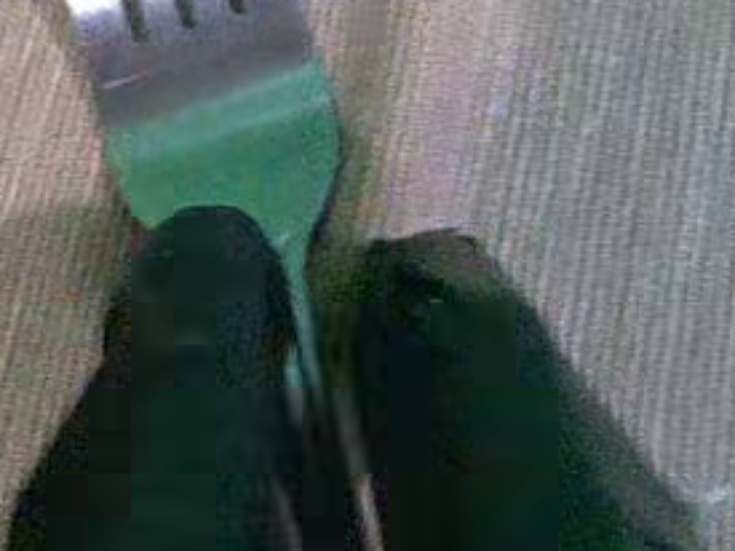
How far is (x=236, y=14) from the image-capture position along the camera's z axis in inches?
4.45

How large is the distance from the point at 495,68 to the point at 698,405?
4.0cm

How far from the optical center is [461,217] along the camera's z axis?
116mm

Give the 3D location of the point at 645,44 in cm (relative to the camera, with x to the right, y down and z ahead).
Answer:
(3.0, -2.5, 12.2)

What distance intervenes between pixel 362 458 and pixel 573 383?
30 millimetres

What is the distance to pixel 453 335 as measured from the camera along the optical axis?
79 mm

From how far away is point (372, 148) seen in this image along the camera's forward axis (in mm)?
117

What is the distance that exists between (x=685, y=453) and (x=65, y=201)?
0.068 metres

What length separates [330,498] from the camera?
0.336 feet

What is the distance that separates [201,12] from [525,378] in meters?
0.058

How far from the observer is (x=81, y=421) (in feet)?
0.240

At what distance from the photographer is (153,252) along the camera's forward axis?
3.67 inches

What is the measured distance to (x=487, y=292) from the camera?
84 mm

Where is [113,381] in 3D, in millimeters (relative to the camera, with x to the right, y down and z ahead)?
(-18, 7, 75)

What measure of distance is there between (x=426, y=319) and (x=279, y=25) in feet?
0.148

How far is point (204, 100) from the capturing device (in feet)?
0.363

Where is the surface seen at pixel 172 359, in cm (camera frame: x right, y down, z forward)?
(-1.3, 0.6, 7.4)
